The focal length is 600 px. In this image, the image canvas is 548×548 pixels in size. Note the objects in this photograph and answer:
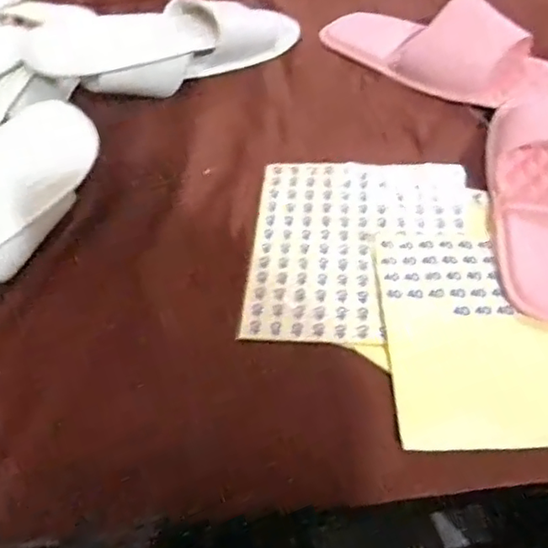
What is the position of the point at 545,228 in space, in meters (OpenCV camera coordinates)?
(0.192, -0.032, 0.419)

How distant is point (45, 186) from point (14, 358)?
12.2 cm

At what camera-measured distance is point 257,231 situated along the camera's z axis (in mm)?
453

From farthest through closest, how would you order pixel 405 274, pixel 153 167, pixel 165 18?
pixel 165 18
pixel 153 167
pixel 405 274

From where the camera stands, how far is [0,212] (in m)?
0.418

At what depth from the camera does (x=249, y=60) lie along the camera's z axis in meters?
0.578

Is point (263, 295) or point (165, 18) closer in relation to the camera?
point (263, 295)

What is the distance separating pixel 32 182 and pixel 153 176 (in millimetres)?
103

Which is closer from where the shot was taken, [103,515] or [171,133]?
[103,515]

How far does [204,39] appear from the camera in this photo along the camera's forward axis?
22.01 inches

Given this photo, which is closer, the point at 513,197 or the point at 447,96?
the point at 513,197

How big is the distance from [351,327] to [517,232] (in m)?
0.141

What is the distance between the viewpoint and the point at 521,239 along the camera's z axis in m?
0.417

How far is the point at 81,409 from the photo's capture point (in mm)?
424

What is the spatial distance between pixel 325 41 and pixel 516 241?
0.313 m

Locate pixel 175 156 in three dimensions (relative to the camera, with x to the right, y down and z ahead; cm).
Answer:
(-8.6, -10.2, 51.7)

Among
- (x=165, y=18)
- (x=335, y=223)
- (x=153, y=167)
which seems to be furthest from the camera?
(x=165, y=18)

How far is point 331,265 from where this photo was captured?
0.425m

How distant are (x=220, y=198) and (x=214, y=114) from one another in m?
0.118

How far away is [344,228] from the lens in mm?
449

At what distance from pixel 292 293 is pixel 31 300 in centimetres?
18.6

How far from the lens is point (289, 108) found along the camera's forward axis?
1.811 ft

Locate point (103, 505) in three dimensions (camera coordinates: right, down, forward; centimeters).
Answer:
(-11.4, 15.5, 41.3)
